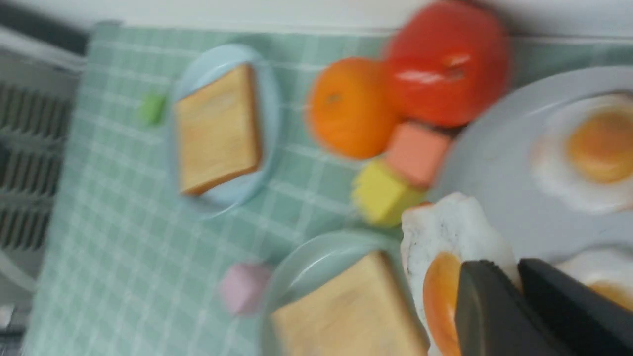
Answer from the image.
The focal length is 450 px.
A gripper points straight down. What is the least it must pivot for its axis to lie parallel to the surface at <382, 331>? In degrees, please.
83
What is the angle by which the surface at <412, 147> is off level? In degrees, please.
7
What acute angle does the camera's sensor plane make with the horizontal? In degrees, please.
42
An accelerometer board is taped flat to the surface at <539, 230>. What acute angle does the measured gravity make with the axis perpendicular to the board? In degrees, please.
4
